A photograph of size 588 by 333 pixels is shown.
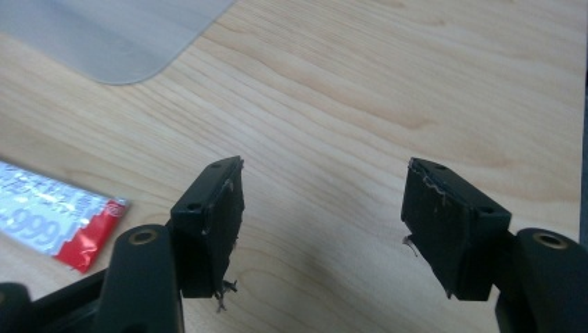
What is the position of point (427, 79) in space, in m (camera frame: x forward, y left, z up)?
(0.201, -0.090, 0.058)

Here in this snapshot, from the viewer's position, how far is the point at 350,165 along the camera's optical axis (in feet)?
0.540

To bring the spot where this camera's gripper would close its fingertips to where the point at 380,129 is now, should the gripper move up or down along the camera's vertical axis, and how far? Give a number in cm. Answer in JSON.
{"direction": "up", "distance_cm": 2.8}

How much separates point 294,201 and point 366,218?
0.123ft

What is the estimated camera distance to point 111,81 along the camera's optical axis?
171mm

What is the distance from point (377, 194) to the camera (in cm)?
15.9

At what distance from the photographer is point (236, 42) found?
0.195 meters

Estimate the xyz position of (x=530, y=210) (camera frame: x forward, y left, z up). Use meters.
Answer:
(0.166, -0.131, -0.024)

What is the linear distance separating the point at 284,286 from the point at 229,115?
9.5 centimetres

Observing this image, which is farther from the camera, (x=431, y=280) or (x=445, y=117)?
(x=445, y=117)

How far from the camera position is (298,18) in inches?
8.36

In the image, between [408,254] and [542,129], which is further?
[542,129]

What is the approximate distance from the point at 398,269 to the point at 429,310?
2.1 centimetres

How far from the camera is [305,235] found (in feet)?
0.474

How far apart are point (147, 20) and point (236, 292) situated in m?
0.177

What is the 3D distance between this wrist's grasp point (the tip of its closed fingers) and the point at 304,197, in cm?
4.2

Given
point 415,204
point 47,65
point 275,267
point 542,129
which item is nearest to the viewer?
point 415,204

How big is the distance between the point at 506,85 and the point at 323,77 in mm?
130

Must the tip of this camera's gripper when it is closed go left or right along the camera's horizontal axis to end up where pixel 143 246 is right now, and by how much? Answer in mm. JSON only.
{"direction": "left", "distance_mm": 40}

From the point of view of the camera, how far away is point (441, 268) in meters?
0.079

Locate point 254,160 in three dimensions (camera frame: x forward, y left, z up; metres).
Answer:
(0.159, 0.021, 0.003)

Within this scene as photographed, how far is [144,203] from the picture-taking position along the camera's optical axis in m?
0.143

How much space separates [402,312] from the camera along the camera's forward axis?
0.134 metres

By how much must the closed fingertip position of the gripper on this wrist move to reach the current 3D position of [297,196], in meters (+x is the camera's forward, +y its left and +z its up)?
(0.041, 0.007, -0.009)

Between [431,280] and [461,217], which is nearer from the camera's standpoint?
[461,217]

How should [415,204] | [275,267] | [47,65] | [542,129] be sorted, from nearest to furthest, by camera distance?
[415,204], [275,267], [47,65], [542,129]

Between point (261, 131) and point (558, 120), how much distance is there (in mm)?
196
